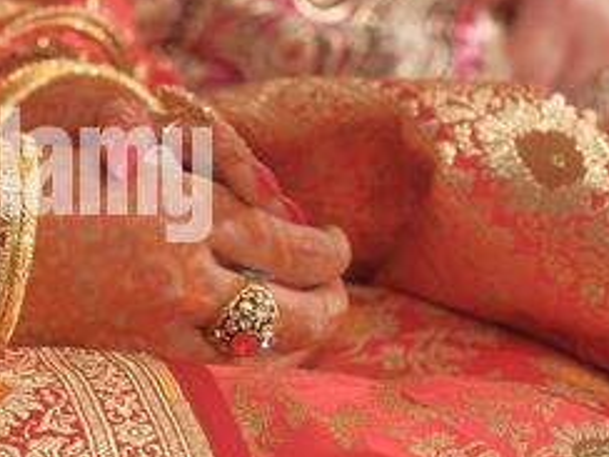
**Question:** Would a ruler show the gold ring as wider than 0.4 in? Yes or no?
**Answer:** yes

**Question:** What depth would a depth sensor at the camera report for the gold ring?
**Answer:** Around 24 in.

